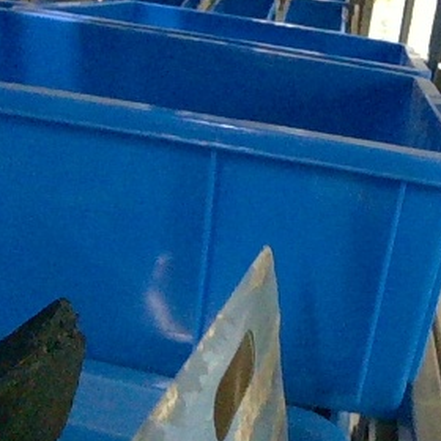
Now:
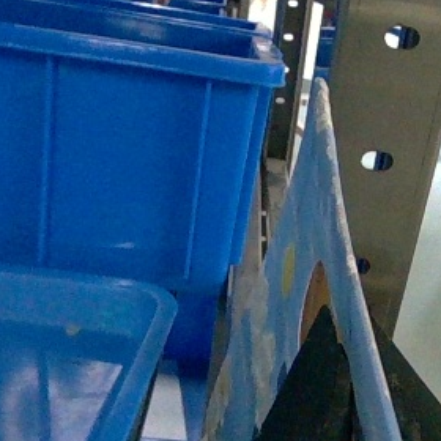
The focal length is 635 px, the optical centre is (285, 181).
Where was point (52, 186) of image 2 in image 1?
[208, 290]
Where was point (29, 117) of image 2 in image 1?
[186, 213]
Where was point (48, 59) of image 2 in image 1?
[212, 152]
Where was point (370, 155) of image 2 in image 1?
out of view
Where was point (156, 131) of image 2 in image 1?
[332, 235]
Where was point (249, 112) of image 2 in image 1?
out of view
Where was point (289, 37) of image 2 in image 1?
out of view
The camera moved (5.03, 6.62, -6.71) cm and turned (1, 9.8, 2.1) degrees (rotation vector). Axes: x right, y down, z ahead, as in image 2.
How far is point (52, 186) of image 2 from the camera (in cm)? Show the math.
In image 1: (208, 290)
Lens distortion: small
Corrected for the turn = (208, 290) rotated by (-1, -9.8, -2.1) degrees = (98, 311)
Disparity in y = 311 - 186 = 125 px
Pixels from centre = 311 - 181 = 130 px
Depth = (focal length * move down - pixels from centre * move ahead) / disparity = (635 * 6.62 - 130 * (-6.71)) / 125 = (4203.7 - (-872.3)) / 125 = 5076 / 125 = 40.6 cm
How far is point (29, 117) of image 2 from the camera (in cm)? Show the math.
In image 1: (186, 213)
Lens distortion: small
Corrected for the turn = (186, 213) rotated by (-1, -9.8, -2.1) degrees = (72, 232)
Disparity in y = 232 - 117 = 115 px
Pixels from centre = 232 - 181 = 51 px
Depth = (focal length * move down - pixels from centre * move ahead) / disparity = (635 * 6.62 - 51 * (-6.71)) / 115 = (4203.7 - (-342.21)) / 115 = 4545.91 / 115 = 39.5 cm
